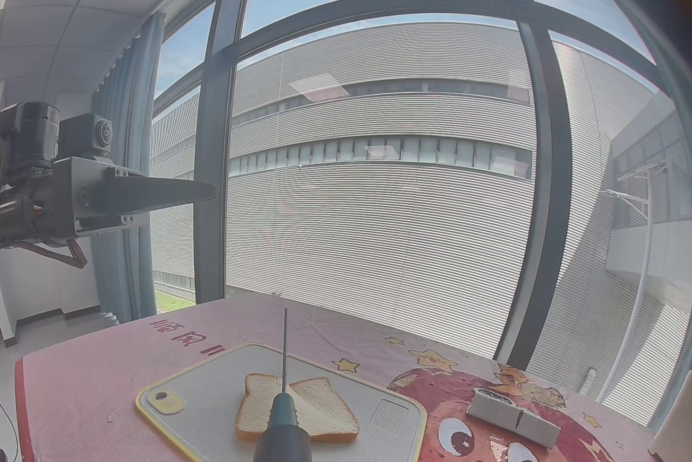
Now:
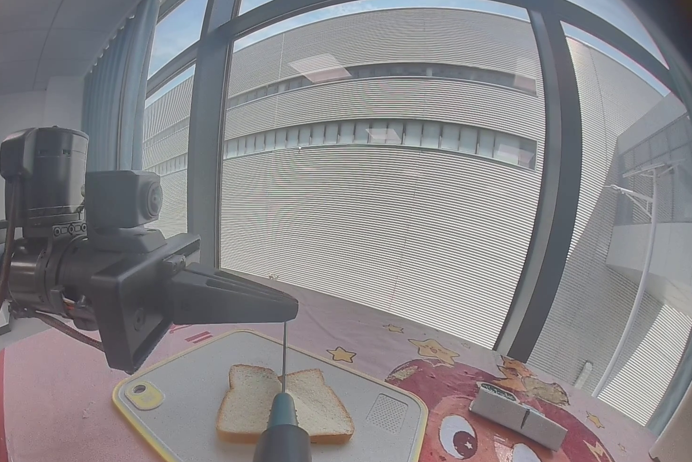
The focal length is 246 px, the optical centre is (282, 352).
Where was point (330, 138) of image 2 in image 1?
[330, 155]
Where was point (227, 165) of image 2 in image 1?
[232, 183]
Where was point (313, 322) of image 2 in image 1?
[319, 336]
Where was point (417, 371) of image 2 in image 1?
[417, 379]
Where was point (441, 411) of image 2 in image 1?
[439, 414]
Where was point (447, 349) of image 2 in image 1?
[446, 358]
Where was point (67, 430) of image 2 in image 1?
[93, 432]
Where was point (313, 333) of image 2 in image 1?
[319, 345]
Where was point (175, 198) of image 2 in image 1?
[181, 216]
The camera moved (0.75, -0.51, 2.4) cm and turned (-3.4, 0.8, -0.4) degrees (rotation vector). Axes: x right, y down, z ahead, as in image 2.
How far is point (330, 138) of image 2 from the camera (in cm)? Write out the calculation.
In image 1: (330, 155)
Lens distortion: too large to triangulate
Depth ~ 73.6 cm
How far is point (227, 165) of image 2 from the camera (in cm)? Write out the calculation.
In image 1: (232, 183)
Lens distortion: too large to triangulate
Depth ~ 106.9 cm
